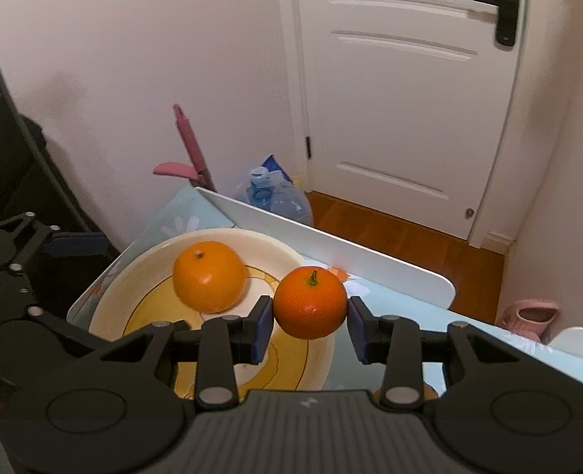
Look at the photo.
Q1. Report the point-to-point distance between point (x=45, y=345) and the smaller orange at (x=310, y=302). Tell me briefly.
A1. Going straight from point (x=45, y=345) to the smaller orange at (x=310, y=302) covers 128 millimetres.

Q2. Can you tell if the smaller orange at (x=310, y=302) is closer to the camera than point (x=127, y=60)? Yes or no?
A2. yes

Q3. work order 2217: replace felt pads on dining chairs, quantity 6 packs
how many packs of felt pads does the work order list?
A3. 6 packs

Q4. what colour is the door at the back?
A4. the door is white.

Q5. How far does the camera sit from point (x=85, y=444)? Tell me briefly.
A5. Point (x=85, y=444) has a depth from the camera of 38 millimetres.

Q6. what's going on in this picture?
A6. a black robot gripper is holding a small round orange fruit above a table, next to a plate with another orange fruit on it, with a door in the background.

